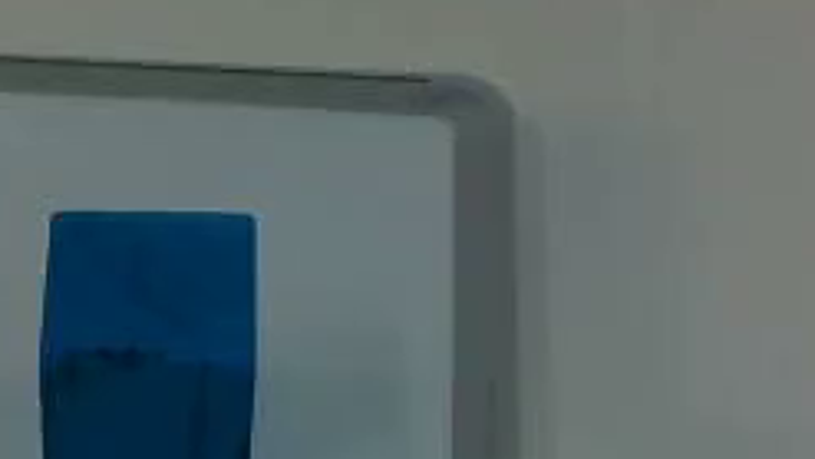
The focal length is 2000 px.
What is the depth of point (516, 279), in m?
0.54
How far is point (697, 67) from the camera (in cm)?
59.6
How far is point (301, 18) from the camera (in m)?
0.61
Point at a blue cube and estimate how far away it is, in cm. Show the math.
Pixel: (150, 292)
Endpoints: (41, 358), (255, 358)
Span in pixels = 255 - 41 = 214 px
Actual span ≈ 4.8 cm
Depth = focal length × actual span / span in pixels = 2000 × 4.8 / 214 = 44.9 cm
